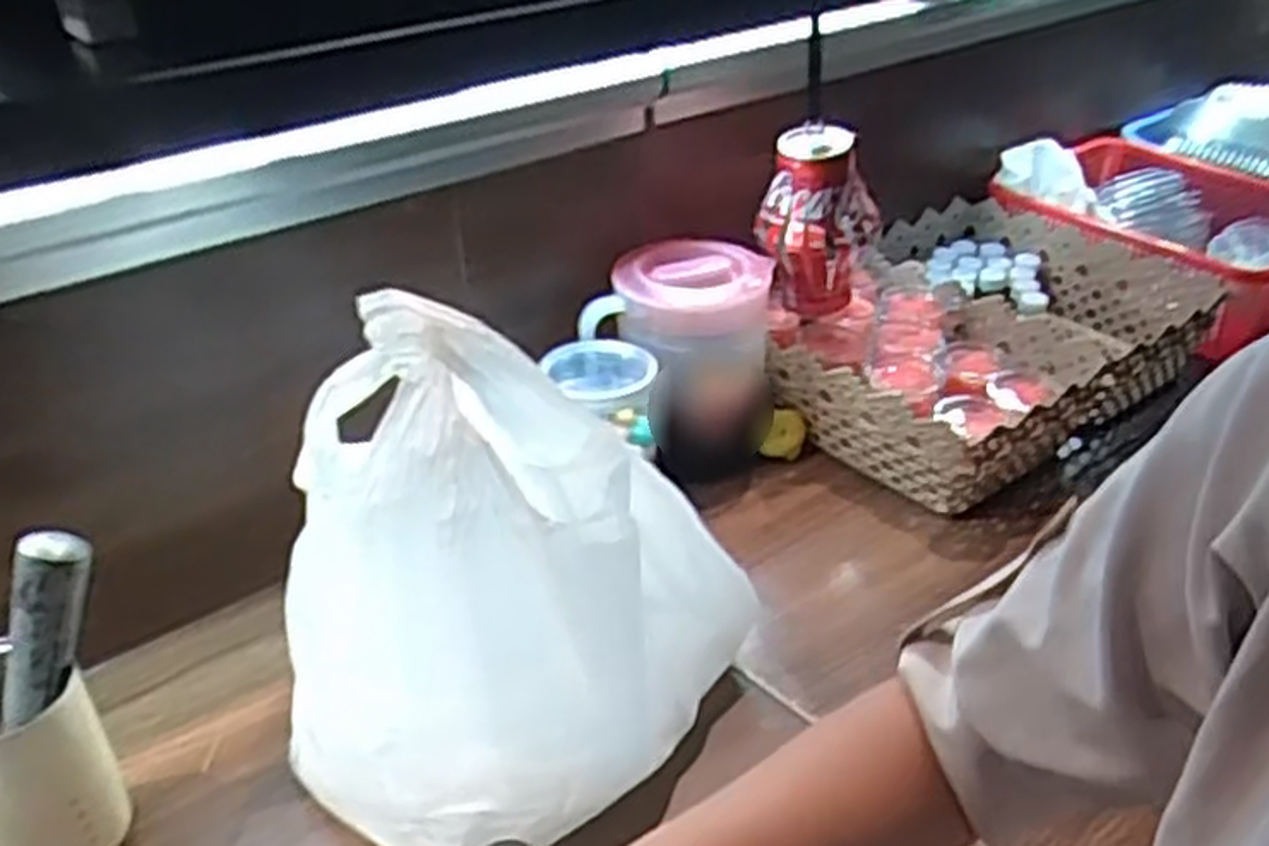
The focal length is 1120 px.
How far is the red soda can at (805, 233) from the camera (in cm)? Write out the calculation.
Edges: (810, 122), (805, 320)
Actual size ~ 15.3 cm
Size in pixels = sqrt((810 - 805)**2 + (320 - 122)**2) = 198 px
Depth = focal length * actual size / size in pixels = 1120 * 15.3 / 198 = 86.5 cm
